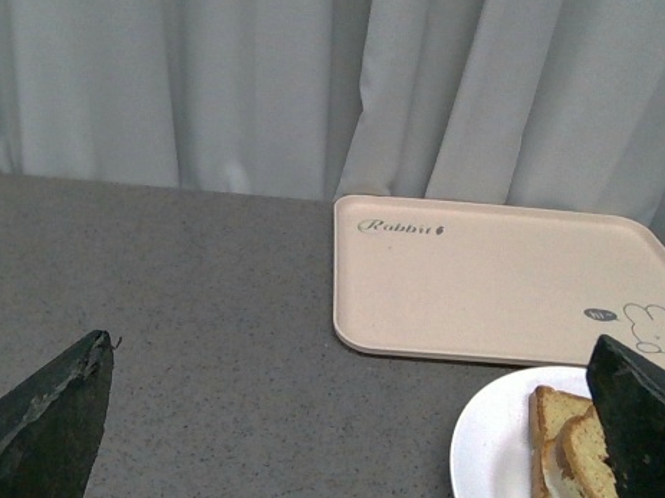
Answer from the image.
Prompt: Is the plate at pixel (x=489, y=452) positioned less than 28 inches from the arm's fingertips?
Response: yes

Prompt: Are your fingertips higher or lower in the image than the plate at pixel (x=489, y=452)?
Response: higher

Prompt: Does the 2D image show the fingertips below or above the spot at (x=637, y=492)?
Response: above

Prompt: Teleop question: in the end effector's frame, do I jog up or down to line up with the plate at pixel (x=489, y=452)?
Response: down

